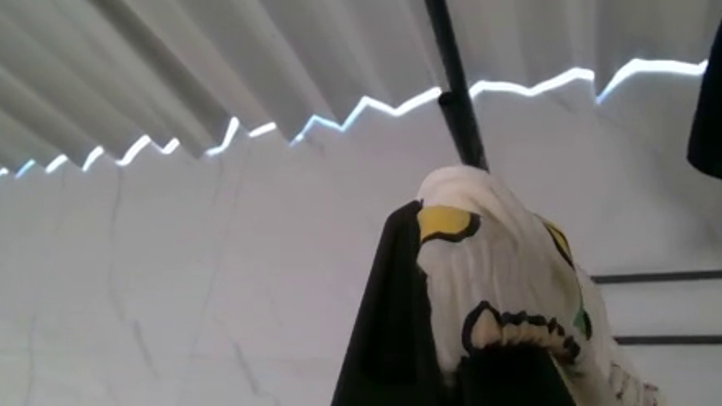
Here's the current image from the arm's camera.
The camera sees point (292, 270) at a depth of 1.47 m.
The camera sees point (506, 10) at a depth of 1.18 m.
The camera sees point (112, 56) at a depth of 1.49 m.
